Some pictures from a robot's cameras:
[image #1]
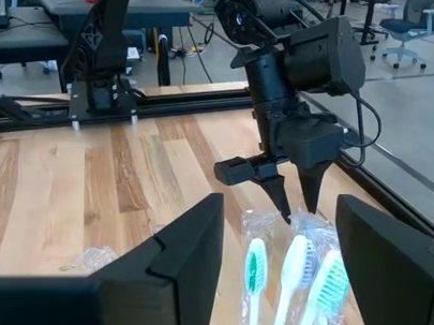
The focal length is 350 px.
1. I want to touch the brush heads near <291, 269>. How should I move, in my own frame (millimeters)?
Right: 15 mm, then down: 80 mm, then forward: 67 mm.
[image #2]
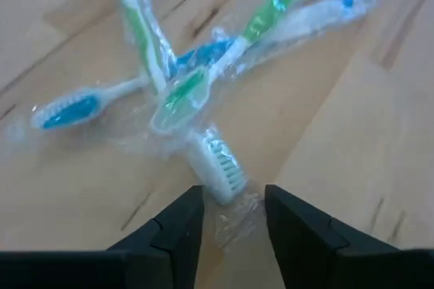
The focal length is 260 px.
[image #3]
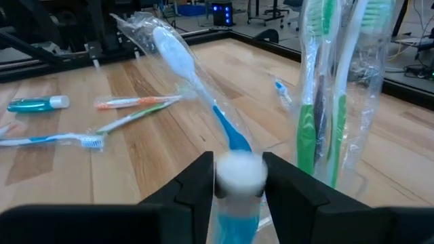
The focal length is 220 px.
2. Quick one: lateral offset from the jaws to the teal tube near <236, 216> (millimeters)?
Left: 2 mm.
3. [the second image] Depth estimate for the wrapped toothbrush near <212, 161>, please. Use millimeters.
107 mm.
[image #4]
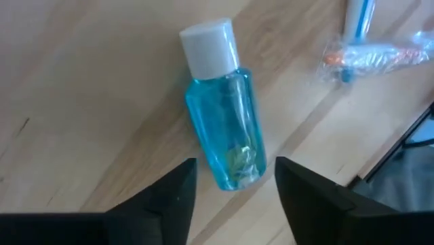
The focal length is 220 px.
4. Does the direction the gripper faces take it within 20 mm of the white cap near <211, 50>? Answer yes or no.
No.
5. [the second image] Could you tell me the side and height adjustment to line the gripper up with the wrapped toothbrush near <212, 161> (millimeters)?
Left: 10 mm, then up: 13 mm.
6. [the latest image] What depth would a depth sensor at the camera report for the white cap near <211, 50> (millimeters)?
93 mm.
